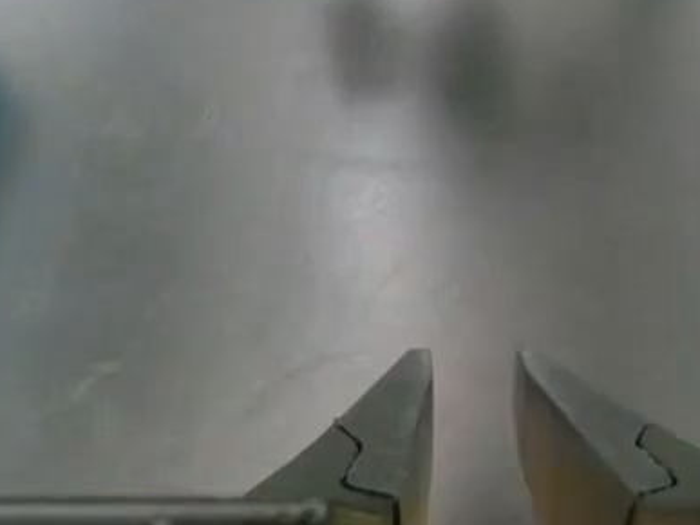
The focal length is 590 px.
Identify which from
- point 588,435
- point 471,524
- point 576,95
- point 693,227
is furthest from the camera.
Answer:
point 576,95

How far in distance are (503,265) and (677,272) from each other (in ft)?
0.225

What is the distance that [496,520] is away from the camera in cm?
19.3

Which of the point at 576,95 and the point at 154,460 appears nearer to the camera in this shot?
the point at 154,460

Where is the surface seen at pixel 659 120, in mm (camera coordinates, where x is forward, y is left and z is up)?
(247, -138, 64)

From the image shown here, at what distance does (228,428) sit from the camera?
22.4cm

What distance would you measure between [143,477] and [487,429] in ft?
0.417

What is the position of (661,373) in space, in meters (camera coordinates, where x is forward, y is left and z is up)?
(0.202, -0.115, -0.041)

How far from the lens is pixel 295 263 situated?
0.816ft

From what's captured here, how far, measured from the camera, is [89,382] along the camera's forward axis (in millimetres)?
242

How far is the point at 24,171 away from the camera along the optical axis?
0.295 meters

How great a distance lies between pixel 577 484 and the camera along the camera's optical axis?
7.0 centimetres

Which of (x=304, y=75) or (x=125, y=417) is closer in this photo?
(x=125, y=417)

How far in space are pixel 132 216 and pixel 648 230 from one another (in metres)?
0.222

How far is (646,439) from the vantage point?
0.216 feet

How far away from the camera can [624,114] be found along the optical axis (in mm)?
251

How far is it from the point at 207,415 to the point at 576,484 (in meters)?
0.180

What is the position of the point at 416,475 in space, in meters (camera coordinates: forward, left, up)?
(0.074, -0.009, -0.027)

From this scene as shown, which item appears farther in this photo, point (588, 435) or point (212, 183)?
point (212, 183)

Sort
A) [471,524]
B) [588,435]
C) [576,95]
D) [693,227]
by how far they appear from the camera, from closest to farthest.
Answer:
[588,435] < [471,524] < [693,227] < [576,95]

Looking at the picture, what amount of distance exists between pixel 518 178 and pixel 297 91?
115 mm

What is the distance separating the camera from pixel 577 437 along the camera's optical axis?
0.069m

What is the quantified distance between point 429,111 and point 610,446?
0.225 m
